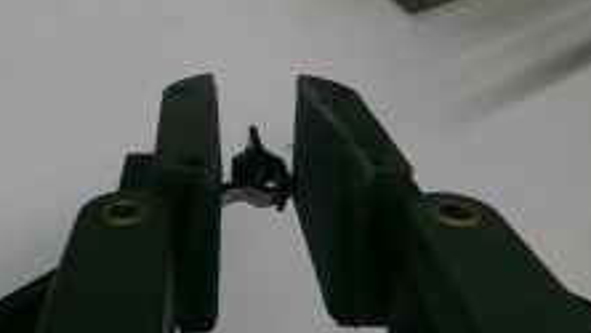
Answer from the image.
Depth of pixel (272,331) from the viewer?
The camera is 0.167 m from pixel (272,331).

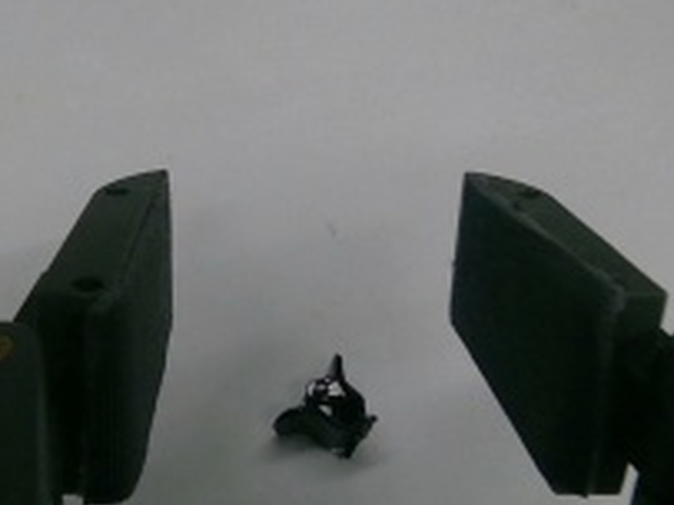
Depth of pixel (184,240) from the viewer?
The camera is 0.139 m from pixel (184,240).

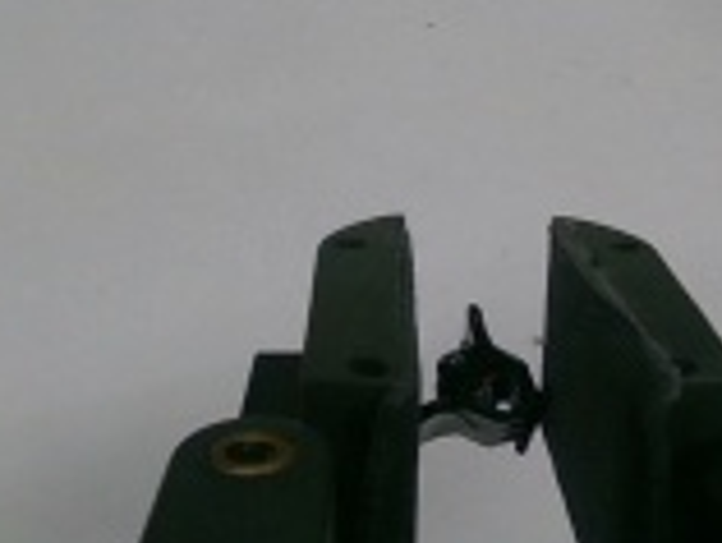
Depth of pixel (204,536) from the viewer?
The camera is 0.065 m from pixel (204,536).

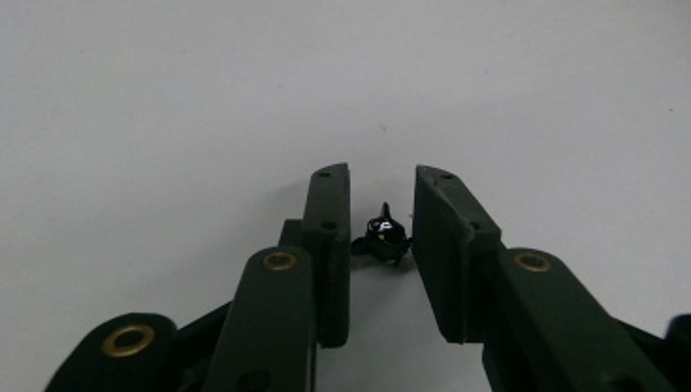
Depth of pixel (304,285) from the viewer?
The camera is 0.066 m from pixel (304,285).

